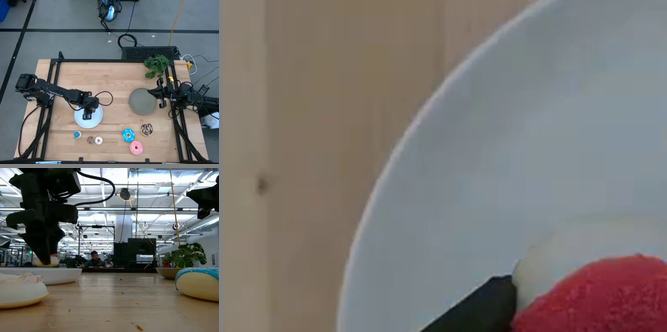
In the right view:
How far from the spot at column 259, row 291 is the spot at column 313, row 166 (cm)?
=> 3.7 cm
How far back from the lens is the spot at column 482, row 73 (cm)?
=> 12.3 cm
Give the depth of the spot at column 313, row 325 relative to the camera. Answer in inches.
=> 6.0 in
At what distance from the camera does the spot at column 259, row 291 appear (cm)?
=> 15.7 cm
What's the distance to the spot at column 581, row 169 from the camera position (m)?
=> 0.128 m
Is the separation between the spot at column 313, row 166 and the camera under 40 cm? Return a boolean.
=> True
